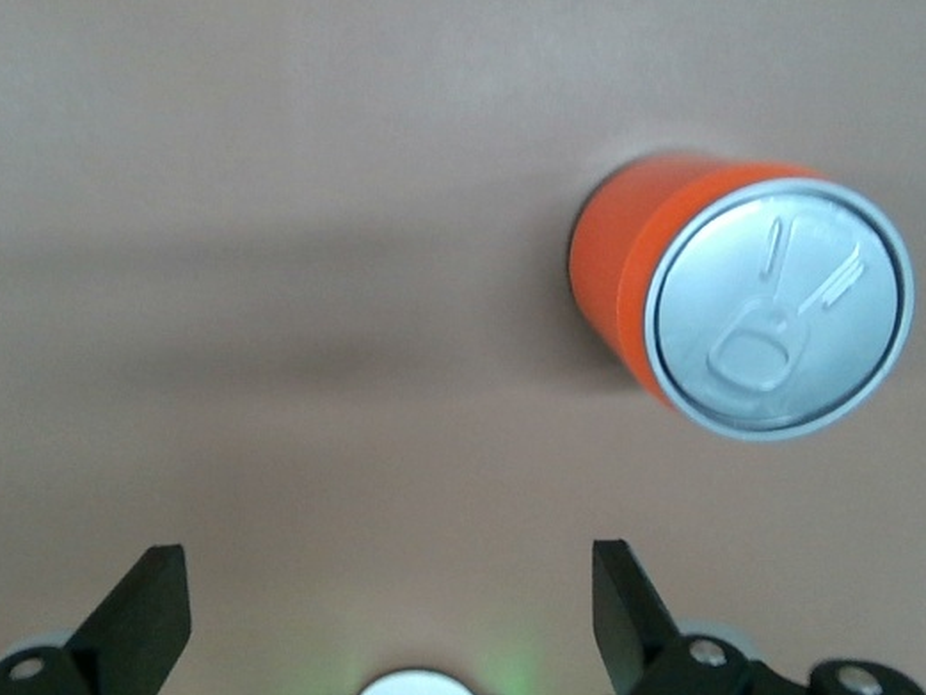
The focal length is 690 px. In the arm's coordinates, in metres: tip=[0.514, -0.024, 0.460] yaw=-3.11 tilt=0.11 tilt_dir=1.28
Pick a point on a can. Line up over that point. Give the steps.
Can: at (745, 285)
Spot straight below the gripper: (436, 256)
Gap right in the picture ≈ 0.191 m
Gap up in the picture ≈ 0.012 m (as if seen from straight overhead; perspective puts the point's pixel below the landing spot)
Picture right, in the arm's axes = (cos(yaw), sin(yaw)) = (cos(-3.11), sin(-3.11)) = (-1.000, -0.032)
Picture up, in the arm's axes = (-sin(yaw), cos(yaw)) = (0.032, -1.000)
Move = gap right * picture right + gap up * picture up = 0.191 * (-1.000, -0.032) + 0.012 * (0.032, -1.000) = (-0.191, -0.018) m
Target = tip + move = (0.514, -0.024) + (-0.191, -0.018) = (0.323, -0.042) m
Length of the move = sqrt((-0.191)^2 + (-0.018)^2) = 0.192 m
Lined up before moving (within 0.02 m)? 0.192 >= 0.02, so no
